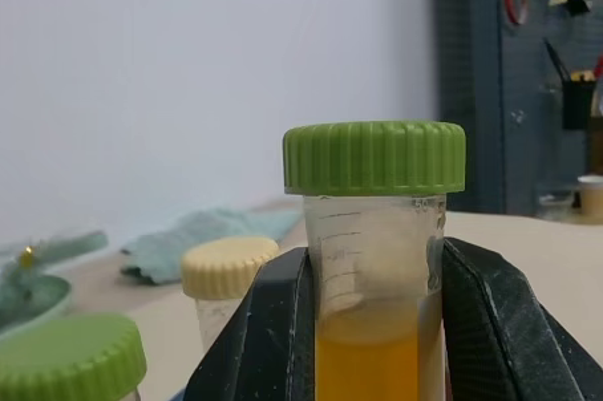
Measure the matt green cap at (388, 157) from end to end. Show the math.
Actual size ≈ 3.0 cm
Opposite edges: (284, 160), (465, 156)
Size in the image = sqrt((465 - 284)^2 + (160 - 156)^2) = 181 px
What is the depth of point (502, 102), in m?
1.096
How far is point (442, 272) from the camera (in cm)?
9.3
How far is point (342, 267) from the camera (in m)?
0.091
